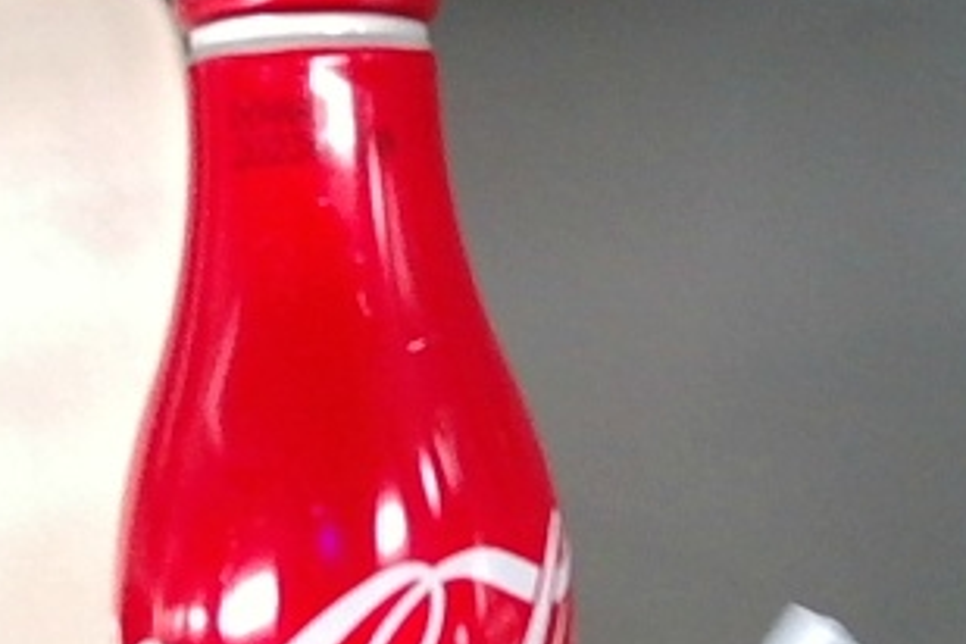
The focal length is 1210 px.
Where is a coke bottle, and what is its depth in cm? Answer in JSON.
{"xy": [342, 592], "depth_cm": 10.9}
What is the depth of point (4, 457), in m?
0.38
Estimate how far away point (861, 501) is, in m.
0.37
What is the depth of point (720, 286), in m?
0.36
